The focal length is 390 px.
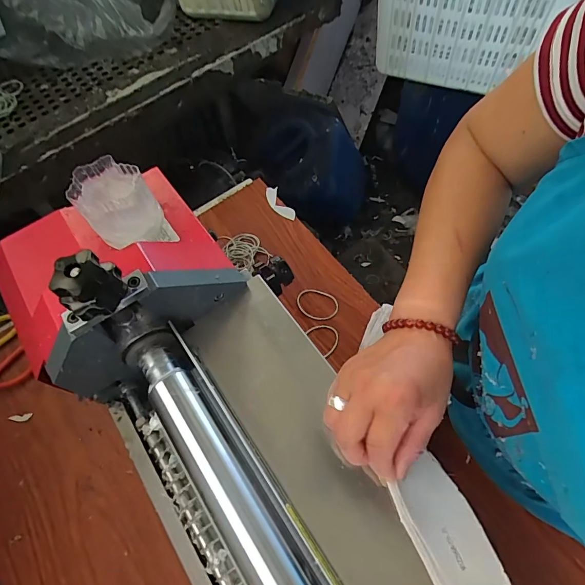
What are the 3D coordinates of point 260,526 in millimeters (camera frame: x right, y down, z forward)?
(-24, 179, 296)

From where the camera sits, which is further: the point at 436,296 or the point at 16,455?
the point at 16,455

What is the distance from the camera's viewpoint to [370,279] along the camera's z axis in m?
1.395

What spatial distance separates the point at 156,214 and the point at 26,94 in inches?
22.14

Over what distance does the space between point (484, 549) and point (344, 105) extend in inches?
57.55

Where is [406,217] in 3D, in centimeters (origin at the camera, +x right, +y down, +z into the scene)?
(44.0, -28.9, 150.3)

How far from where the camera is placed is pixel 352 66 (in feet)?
4.977

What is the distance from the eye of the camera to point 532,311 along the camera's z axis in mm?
227

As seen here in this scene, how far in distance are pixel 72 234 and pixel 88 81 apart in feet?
1.584

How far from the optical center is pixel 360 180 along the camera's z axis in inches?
55.56

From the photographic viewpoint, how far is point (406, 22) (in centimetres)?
94.3

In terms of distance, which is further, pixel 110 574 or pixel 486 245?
pixel 110 574

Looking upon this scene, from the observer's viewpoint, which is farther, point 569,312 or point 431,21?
point 431,21

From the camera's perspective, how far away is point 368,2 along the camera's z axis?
60.65 inches

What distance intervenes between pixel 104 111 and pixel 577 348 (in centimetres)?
80.4

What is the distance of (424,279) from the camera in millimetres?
344

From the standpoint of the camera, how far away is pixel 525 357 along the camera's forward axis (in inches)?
9.61

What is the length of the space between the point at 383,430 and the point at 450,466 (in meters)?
0.286

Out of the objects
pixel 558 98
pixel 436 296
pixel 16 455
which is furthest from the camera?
pixel 16 455

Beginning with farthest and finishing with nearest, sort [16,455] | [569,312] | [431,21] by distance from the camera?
[431,21]
[16,455]
[569,312]

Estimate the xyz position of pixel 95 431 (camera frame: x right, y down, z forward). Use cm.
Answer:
(-27.6, 19.5, 54.4)

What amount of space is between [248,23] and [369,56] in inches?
35.46

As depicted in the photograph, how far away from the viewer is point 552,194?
0.239 meters
